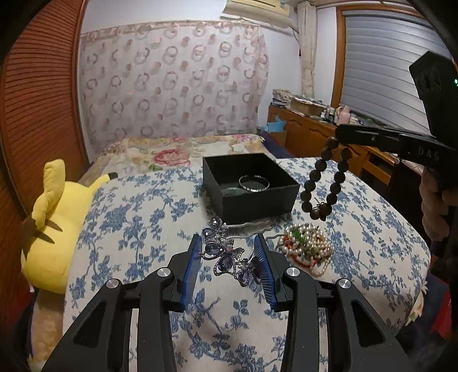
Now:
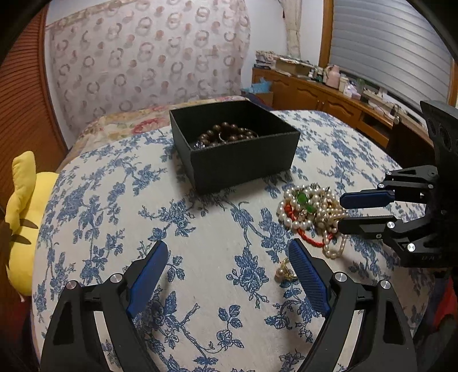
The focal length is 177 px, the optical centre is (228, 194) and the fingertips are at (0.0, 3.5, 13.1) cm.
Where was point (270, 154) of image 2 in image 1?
[277, 201]
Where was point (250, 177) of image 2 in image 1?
[261, 216]
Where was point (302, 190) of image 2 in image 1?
[297, 228]
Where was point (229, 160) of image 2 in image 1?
[248, 204]
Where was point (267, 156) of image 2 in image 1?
[274, 202]
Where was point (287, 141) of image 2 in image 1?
[290, 191]
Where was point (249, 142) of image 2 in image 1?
[263, 192]
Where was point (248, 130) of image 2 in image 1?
[262, 177]
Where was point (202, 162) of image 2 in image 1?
[230, 205]
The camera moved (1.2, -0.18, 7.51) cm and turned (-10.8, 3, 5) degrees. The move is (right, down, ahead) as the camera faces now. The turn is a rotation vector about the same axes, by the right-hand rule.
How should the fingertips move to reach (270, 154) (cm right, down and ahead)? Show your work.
Match in image 1: (277, 201)
Lens distortion: small
Corrected for the turn = (277, 201) rotated by (10.8, -3, -5) degrees = (267, 164)
Disparity in y = 164 - 154 = 10 px
Pixels from centre = 164 - 194 = -30 px
Depth = (focal length × move down - pixels from centre × move ahead) / disparity = (177 × (-0.18) - (-30) × 7.51) / 10 = (-31.86 - (-225.3)) / 10 = 193.44 / 10 = 19.3 cm
Right of the camera ≈ 4.8 cm
Down from the camera ≈ -4.6 cm
From the fingertips = (right, down, depth) - fingertips = (4.8, -4.6, 19.3) - (0.0, 3.5, 13.1) = (4.8, -8.1, 6.2) cm
Between the fingers? no
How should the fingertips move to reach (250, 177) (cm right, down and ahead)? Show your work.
Match in image 1: (261, 216)
Lens distortion: small
Corrected for the turn = (261, 216) rotated by (10.8, -3, -5) degrees = (252, 180)
Disparity in y = 180 - 177 = 3 px, too small to triangulate
Estimated depth ≈ 19.7 cm
Right of the camera = (x - centre x) × depth / focal length = (250 - 228) × 19.7 / 177 = 2.4 cm
Down from the camera = (y - centre y) × depth / focal length = (177 - 194) × 19.7 / 177 = -1.9 cm
From the fingertips = (right, down, depth) - fingertips = (2.4, -1.9, 19.7) - (0.0, 3.5, 13.1) = (2.4, -5.4, 6.6) cm
Between the fingers? no
